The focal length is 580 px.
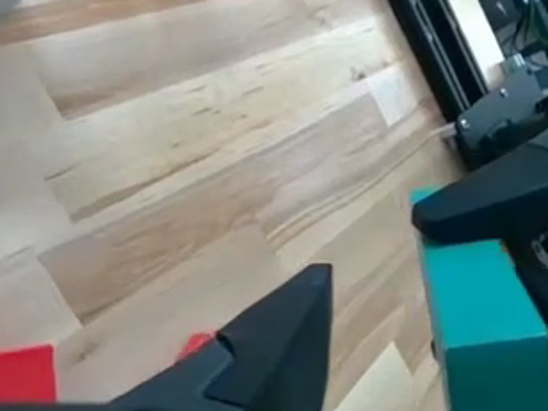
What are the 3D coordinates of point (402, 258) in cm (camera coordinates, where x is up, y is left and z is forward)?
(-4.2, -10.1, 44.1)

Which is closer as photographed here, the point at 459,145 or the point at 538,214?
the point at 538,214

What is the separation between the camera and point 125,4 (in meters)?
0.346

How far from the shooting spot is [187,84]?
359 mm

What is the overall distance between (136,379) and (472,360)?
0.804ft

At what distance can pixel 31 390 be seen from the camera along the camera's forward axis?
23.9 cm

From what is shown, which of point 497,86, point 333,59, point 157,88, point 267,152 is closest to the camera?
point 157,88

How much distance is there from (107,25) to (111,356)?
6.96 inches

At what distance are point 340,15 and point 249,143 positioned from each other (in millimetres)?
164

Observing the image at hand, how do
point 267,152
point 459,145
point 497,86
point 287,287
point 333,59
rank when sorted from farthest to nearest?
point 497,86
point 459,145
point 333,59
point 267,152
point 287,287

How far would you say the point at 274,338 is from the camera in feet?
0.245

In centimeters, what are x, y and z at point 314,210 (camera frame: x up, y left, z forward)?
(-0.4, -2.8, 39.6)

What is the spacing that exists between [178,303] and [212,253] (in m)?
0.036

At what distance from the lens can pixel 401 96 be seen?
0.493 m

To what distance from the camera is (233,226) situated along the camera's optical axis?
1.157 feet

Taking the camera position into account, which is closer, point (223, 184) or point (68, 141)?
point (68, 141)

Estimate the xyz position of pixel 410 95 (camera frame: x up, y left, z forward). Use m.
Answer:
(0.099, -0.122, 0.502)

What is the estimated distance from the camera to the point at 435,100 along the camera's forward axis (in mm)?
526

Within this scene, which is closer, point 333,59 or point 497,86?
point 333,59

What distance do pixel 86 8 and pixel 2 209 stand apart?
0.122 m

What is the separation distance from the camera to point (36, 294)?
276 millimetres

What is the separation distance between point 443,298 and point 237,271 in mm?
260

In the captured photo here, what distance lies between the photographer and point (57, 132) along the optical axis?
0.994 ft
